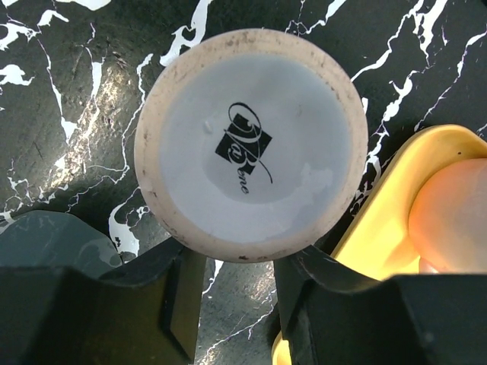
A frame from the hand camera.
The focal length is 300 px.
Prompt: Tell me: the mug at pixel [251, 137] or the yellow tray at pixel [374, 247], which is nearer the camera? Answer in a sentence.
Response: Looking at the mug at pixel [251, 137] and the yellow tray at pixel [374, 247], the camera sits closer to the mug.

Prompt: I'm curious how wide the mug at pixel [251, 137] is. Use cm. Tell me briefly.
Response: Width-wise, the mug at pixel [251, 137] comes in at 6.3 cm.

